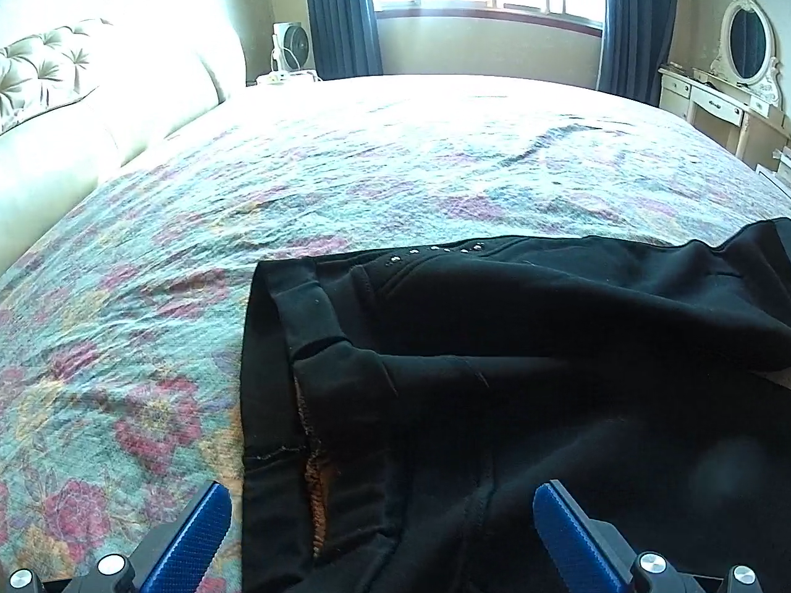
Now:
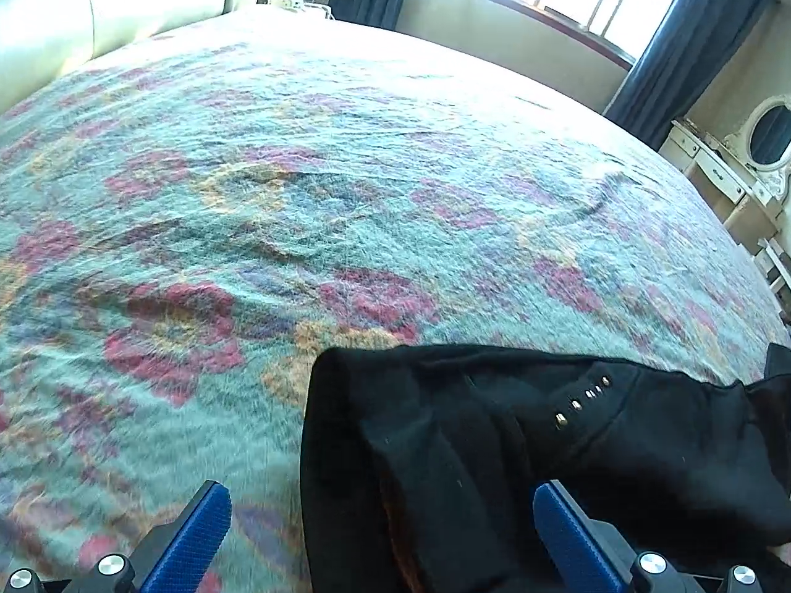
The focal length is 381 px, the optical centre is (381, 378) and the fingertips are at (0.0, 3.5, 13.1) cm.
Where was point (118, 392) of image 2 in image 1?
[162, 325]
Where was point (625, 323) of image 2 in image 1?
[532, 219]
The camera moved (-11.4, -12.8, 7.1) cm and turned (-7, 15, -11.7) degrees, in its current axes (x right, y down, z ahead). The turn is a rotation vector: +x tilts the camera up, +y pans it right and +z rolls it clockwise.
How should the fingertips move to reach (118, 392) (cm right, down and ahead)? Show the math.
Match in image 1: (162, 325)
Lens distortion: too large to triangulate
Depth: about 14.8 cm
Right of the camera: about -12.4 cm
Down from the camera: about 0.7 cm
Offset = (right, down, depth) - fingertips = (-12.4, 0.7, 14.8) - (0.0, 3.5, 13.1) = (-12.4, -2.8, 1.7) cm
Between the fingers? no
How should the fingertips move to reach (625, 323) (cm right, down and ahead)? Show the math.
Match in image 1: (532, 219)
Lens distortion: too large to triangulate
Depth: about 27.5 cm
Right of the camera: about 21.0 cm
Down from the camera: about -4.7 cm
Offset = (right, down, depth) - fingertips = (21.0, -4.7, 27.5) - (0.0, 3.5, 13.1) = (21.0, -8.2, 14.4) cm
Between the fingers? no
